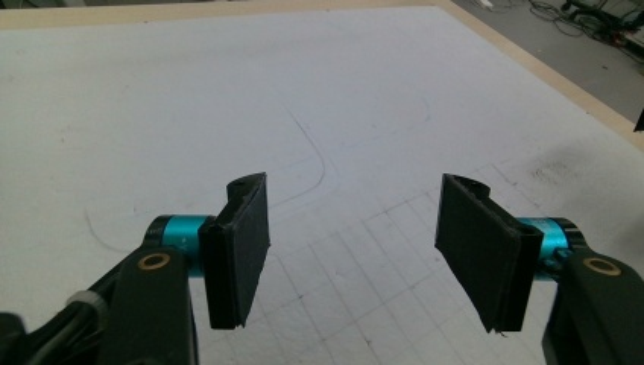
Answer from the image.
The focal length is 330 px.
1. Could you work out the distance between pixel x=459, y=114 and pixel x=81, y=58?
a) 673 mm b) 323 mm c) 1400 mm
b)
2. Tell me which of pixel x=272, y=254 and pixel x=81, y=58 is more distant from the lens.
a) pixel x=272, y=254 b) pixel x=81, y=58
b)
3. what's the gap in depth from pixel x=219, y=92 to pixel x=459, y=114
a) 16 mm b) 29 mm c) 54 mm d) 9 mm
c)
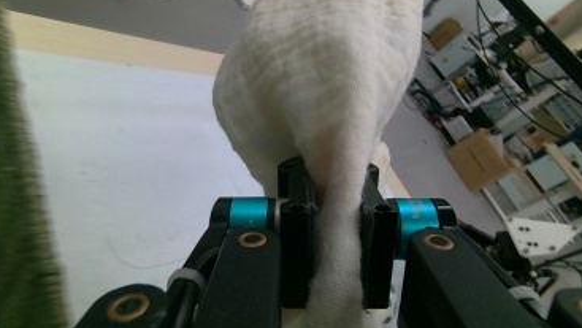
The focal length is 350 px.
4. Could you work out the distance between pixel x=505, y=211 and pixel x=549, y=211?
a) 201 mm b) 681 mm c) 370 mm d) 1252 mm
b)
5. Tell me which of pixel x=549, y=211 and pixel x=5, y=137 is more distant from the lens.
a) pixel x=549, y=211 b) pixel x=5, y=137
a)
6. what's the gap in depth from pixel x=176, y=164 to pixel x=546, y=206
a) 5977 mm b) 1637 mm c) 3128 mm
c)
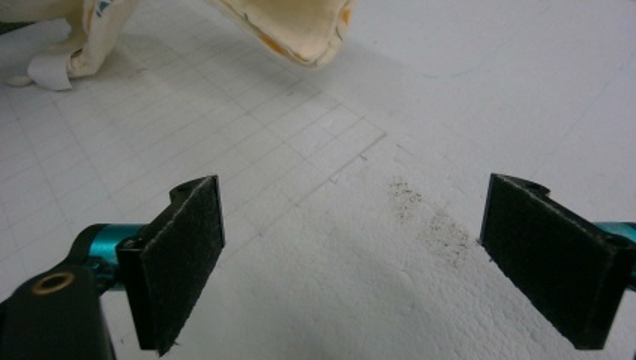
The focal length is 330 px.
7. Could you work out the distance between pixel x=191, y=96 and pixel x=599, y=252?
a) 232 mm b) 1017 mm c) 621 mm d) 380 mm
a)
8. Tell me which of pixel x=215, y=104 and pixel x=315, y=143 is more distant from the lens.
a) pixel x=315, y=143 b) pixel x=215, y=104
b)
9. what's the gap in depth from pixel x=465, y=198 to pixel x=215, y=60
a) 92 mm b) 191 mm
a)
